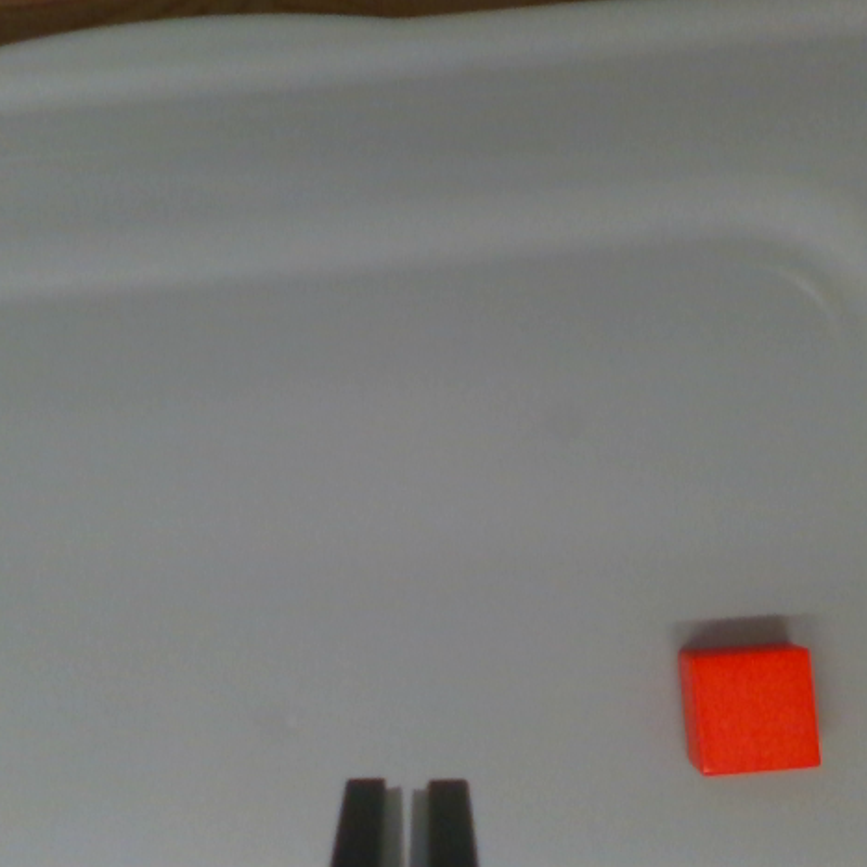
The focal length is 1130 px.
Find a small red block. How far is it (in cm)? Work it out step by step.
Location: (747, 695)
Opposite edges: (685, 714), (813, 703)
Size in the image = sqrt((813 - 685)^2 + (714 - 703)^2) = 128 px
Real size: about 4.7 cm
Depth = focal length * real size / size in the image = 1130 * 4.7 / 128 = 41.5 cm
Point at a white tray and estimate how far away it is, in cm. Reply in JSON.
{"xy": [314, 398], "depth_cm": 45.0}
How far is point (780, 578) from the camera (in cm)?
44.6
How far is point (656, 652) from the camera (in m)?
0.45
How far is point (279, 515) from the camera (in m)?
0.45
